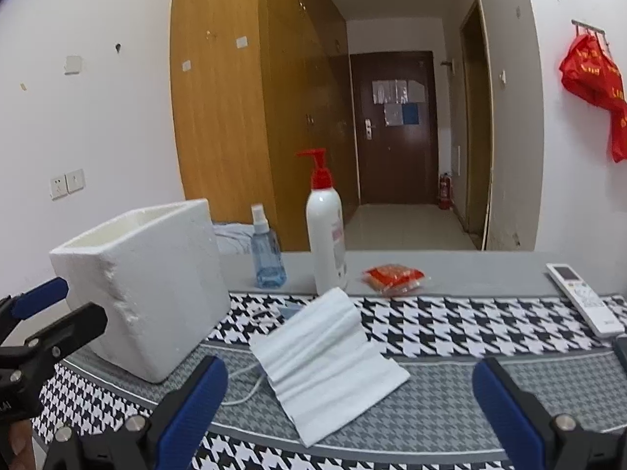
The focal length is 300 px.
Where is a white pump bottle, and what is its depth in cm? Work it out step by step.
Position in the image: (325, 234)
Edges: (305, 222), (343, 219)
Size in pixels = √((343 - 305)² + (222 - 219)²) = 38 px
Real size ≈ 5.0 cm
Depth = focal length × real size / size in pixels = 300 × 5.0 / 38 = 39.5 cm
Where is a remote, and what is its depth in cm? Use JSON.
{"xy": [584, 297], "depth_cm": 31.7}
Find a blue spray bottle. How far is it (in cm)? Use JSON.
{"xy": [267, 256], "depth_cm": 44.0}
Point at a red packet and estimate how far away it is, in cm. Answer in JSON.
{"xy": [393, 278], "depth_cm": 40.7}
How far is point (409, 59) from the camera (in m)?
2.969
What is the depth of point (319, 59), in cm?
199.0
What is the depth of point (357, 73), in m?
3.156
